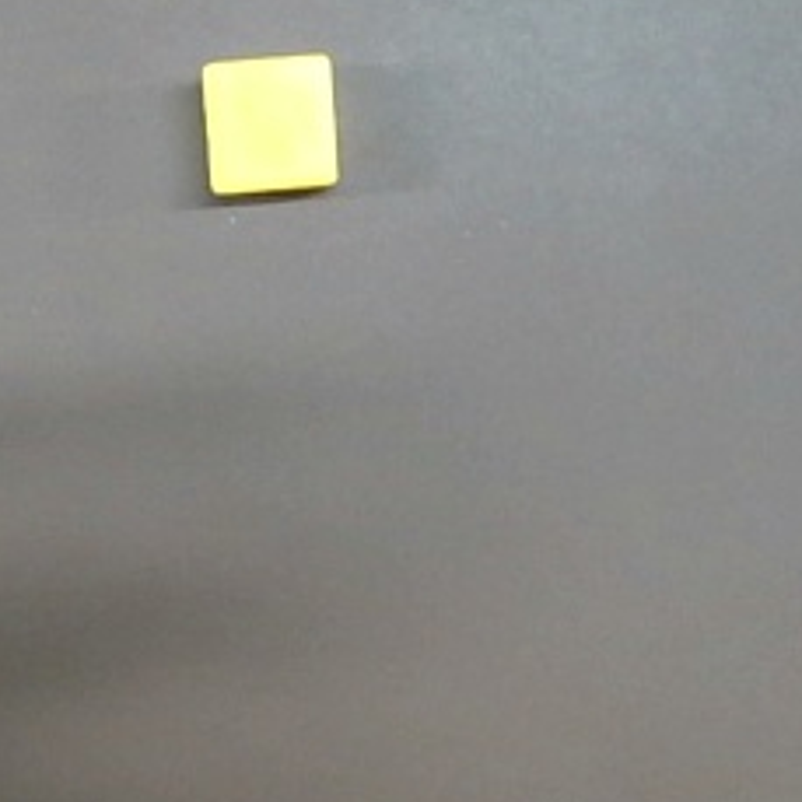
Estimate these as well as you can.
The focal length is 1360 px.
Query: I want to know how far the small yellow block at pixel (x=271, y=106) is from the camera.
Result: Approx. 529 millimetres
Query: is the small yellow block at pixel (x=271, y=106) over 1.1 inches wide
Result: Yes
